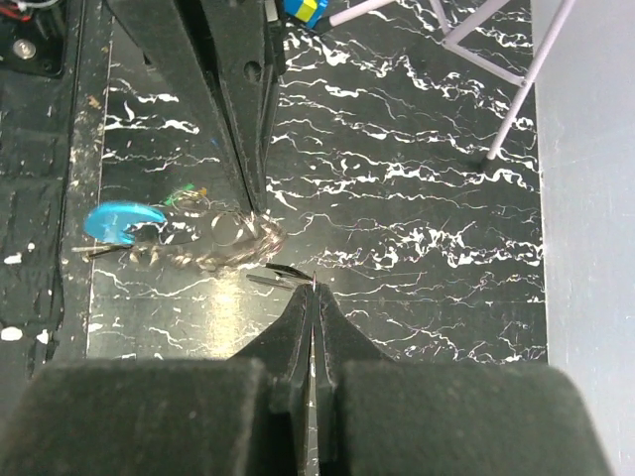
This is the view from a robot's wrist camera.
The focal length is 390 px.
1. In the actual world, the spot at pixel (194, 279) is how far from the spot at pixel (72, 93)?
10 inches.
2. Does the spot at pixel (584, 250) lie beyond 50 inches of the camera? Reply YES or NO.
NO.
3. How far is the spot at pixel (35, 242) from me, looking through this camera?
16 inches.
